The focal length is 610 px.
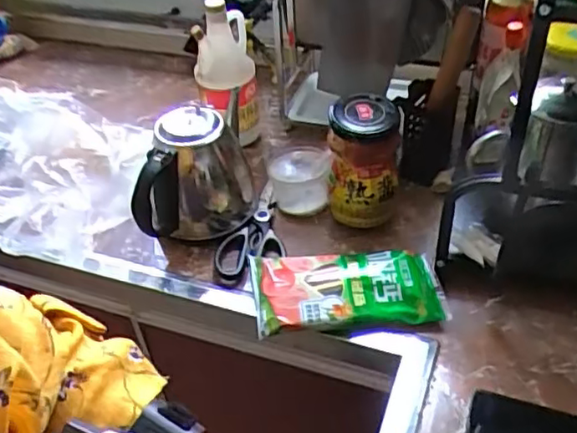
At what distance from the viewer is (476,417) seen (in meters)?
0.593

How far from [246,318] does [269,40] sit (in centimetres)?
67.7

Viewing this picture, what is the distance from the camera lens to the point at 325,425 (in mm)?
790

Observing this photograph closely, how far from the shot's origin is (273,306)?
0.682 metres

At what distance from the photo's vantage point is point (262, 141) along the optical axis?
97.3 cm

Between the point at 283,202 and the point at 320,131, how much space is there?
158 millimetres

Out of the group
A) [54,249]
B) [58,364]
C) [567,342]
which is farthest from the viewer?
[54,249]

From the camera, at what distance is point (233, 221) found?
0.794 meters

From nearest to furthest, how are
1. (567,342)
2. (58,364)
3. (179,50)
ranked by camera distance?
(58,364) < (567,342) < (179,50)

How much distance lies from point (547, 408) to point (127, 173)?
56.5cm

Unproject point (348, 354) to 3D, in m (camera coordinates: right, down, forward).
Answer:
(0.068, 0.156, 0.693)

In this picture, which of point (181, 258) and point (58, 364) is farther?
point (181, 258)

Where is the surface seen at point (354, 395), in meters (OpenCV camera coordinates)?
(0.079, 0.216, 0.739)

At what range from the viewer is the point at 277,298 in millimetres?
686

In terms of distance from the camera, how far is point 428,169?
871 millimetres

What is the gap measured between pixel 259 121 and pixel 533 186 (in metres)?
0.495

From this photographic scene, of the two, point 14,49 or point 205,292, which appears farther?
point 14,49

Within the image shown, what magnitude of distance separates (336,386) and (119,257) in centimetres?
31.6

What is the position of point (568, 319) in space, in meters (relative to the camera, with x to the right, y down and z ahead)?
(0.309, 0.114, 0.677)

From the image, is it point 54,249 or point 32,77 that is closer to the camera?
point 54,249

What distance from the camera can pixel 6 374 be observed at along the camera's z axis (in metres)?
0.231

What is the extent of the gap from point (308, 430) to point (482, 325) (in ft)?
0.906

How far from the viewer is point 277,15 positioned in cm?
106.2
